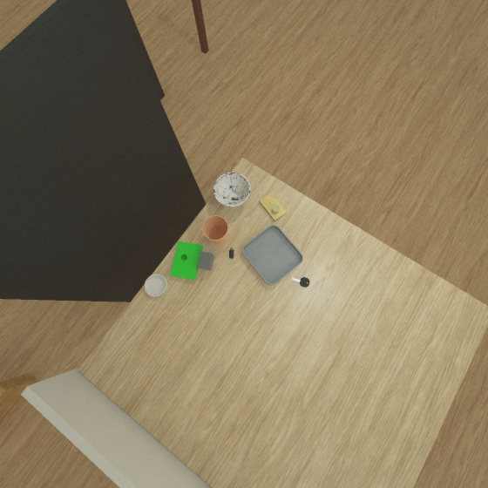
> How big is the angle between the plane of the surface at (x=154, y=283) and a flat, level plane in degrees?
1
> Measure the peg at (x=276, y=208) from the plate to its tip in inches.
0.4
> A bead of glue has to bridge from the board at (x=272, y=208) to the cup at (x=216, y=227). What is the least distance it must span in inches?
5.2
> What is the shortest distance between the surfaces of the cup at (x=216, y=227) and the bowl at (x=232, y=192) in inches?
1.7
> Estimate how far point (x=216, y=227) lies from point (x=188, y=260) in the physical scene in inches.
5.2
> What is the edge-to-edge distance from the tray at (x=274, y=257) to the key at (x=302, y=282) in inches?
0.6
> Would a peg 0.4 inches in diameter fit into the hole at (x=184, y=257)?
Yes
